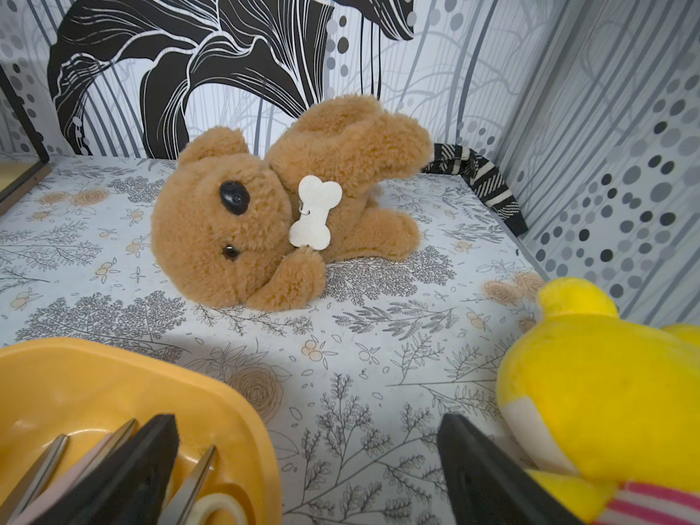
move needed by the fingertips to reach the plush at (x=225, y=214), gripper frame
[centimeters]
5.2 left, 3.1 up and 11.3 forward
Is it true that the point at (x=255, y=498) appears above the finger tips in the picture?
no
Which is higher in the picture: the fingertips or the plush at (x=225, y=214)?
the plush at (x=225, y=214)
